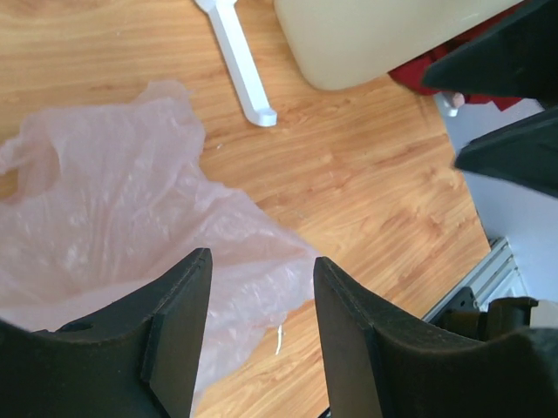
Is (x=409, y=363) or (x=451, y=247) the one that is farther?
(x=451, y=247)

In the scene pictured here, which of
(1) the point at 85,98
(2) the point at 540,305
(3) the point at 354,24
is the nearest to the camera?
(1) the point at 85,98

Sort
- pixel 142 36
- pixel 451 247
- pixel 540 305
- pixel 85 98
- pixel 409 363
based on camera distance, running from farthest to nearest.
1. pixel 451 247
2. pixel 540 305
3. pixel 142 36
4. pixel 85 98
5. pixel 409 363

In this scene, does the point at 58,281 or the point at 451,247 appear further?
the point at 451,247

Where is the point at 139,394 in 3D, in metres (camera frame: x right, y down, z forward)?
(-0.025, 0.033, 0.066)

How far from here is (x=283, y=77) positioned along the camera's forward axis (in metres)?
0.536

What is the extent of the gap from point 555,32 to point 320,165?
0.341 m

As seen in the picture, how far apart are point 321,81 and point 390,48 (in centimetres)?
11.1

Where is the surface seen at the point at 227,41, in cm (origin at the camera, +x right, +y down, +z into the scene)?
(-6.4, -20.8, 46.4)

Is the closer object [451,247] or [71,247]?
[71,247]

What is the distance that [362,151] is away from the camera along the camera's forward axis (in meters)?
0.607

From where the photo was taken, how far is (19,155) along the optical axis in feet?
0.972

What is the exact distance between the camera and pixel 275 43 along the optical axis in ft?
1.765

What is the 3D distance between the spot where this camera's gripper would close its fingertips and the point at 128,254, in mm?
186

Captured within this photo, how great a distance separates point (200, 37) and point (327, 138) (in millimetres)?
224

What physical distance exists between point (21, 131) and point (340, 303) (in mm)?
320

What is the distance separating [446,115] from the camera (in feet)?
2.587

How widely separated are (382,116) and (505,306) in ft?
1.151

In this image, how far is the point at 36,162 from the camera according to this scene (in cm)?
29.8

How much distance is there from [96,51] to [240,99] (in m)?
0.171

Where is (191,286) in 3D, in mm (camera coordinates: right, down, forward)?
(-26, 23, 109)

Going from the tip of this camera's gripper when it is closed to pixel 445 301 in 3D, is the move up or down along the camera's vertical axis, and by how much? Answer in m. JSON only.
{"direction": "down", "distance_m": 0.140}

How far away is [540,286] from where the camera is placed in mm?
826

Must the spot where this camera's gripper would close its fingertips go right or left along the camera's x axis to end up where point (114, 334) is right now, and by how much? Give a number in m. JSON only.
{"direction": "left", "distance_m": 0.021}

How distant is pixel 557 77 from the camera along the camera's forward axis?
0.779ft

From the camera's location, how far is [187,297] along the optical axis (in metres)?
0.102

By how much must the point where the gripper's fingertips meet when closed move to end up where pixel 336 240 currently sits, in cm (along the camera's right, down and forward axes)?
(8.8, 2.5, 38.8)
